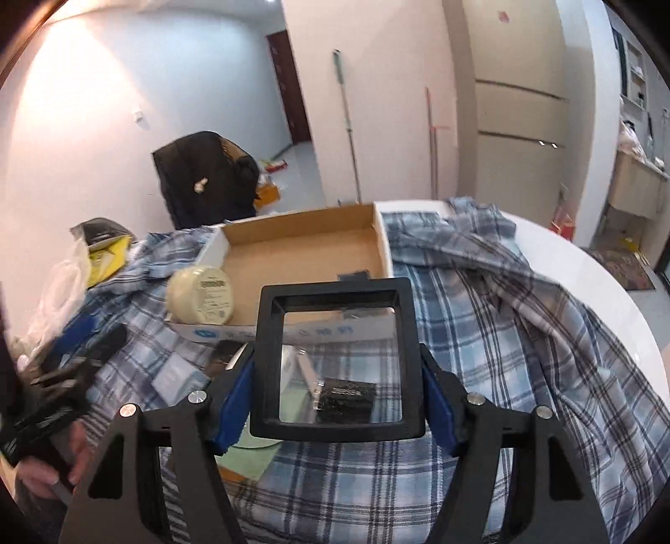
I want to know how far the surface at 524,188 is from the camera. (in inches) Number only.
38.4
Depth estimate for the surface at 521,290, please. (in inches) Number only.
8.0
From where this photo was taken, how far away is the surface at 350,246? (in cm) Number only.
33.7
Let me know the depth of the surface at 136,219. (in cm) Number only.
145.4
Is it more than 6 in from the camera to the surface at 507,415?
No.
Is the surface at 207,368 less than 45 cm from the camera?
Yes.
